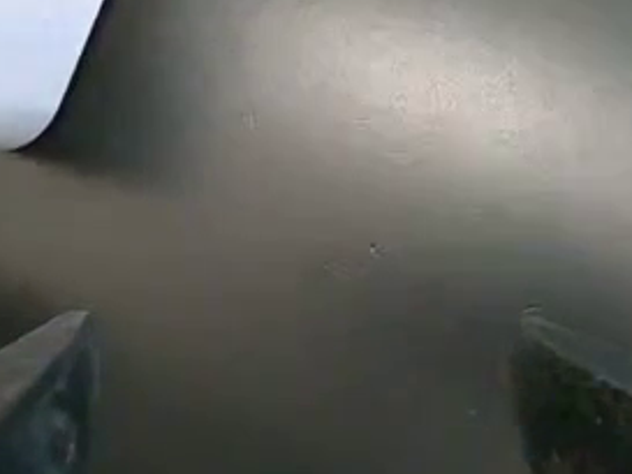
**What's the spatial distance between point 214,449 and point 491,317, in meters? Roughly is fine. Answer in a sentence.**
A string stretched from point 214,449 to point 491,317 would measure 0.09 m.

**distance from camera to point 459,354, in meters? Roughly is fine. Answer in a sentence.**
The distance from the camera to point 459,354 comes out to 0.21 m.

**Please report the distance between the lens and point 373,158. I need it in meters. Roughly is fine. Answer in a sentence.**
The distance from the camera to point 373,158 comes out to 0.21 m.

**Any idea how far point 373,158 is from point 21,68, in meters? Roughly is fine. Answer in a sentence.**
The distance separating point 373,158 and point 21,68 is roughly 0.11 m.

